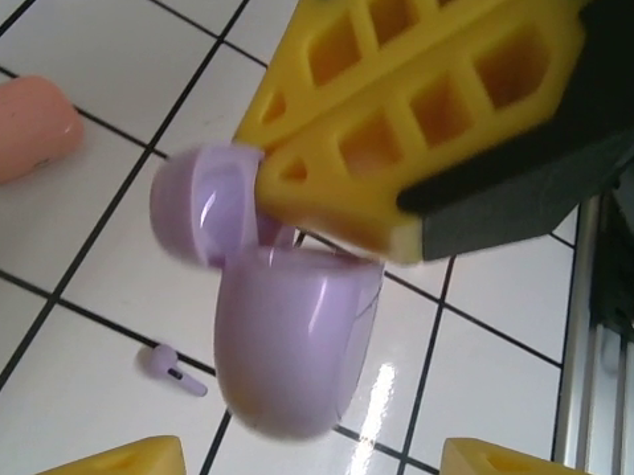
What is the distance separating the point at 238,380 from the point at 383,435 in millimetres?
231

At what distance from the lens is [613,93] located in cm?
7.0

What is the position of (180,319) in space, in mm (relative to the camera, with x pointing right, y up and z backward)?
(-70, -42, -265)

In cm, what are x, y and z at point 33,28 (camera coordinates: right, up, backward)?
(-16.1, 11.8, -29.9)

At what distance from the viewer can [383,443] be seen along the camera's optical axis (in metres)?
0.28

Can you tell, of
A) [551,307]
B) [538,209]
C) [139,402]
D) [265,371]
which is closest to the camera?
[265,371]

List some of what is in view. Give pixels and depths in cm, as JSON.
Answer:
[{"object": "open lilac charging case", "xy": [289, 348], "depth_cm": 7.0}, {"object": "coral case", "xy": [11, 127], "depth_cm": 24.9}]

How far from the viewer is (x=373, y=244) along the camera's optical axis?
9.7 centimetres

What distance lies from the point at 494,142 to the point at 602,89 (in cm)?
1.5

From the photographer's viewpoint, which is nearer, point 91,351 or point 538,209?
point 538,209

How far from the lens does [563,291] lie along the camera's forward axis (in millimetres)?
378

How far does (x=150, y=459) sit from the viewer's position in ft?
0.25

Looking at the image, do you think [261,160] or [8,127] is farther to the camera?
[8,127]

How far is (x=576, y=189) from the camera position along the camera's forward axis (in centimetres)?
8.9

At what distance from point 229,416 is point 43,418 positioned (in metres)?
0.08

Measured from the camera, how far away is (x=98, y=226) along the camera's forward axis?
26.8 cm

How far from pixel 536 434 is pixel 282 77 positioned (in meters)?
0.31

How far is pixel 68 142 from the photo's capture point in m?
0.27
